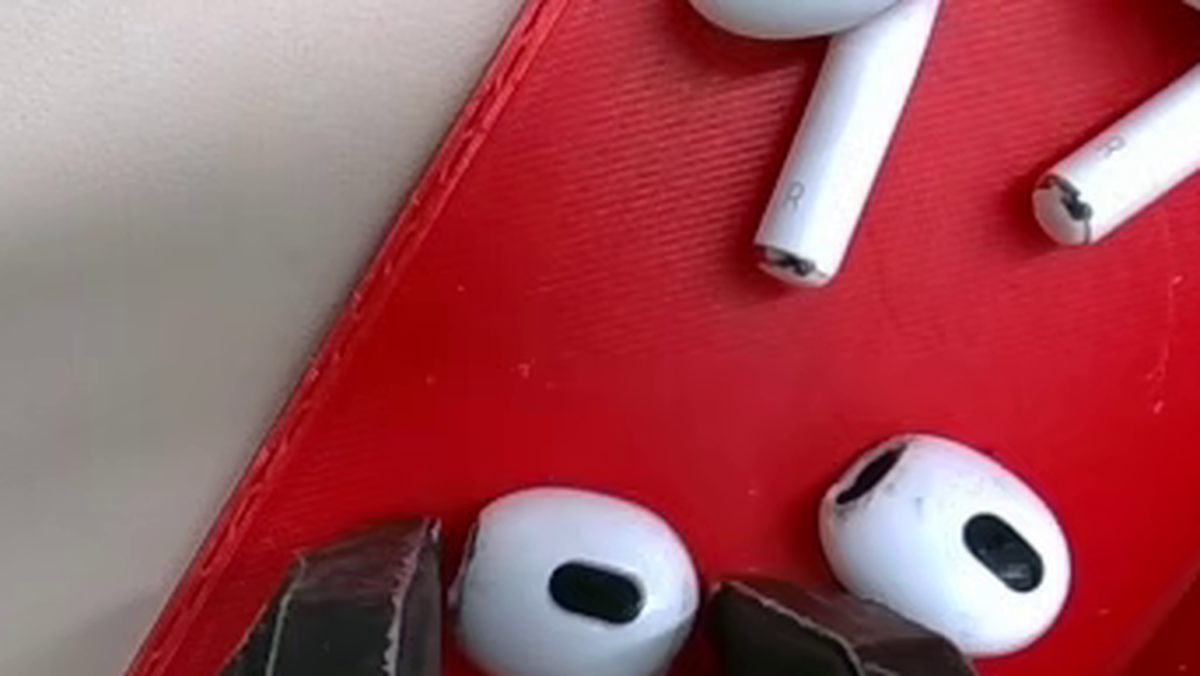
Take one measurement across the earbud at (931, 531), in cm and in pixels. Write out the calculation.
True size ≈ 1.8 cm
Edges: (837, 481), (1062, 601)
Apparent size = √((1062 − 837)² + (601 − 481)²) = 255 px
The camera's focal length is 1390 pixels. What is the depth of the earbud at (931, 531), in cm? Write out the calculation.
Depth = focal length × true size / apparent size = 1390 × 1.8 / 255 = 9.8 cm
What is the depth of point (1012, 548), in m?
0.098
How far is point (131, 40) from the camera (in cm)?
9.3
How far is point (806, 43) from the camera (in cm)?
9.6
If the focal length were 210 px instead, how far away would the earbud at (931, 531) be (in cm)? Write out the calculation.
Depth = focal length × true size / apparent size = 210 × 1.8 / 255 = 1.5 cm
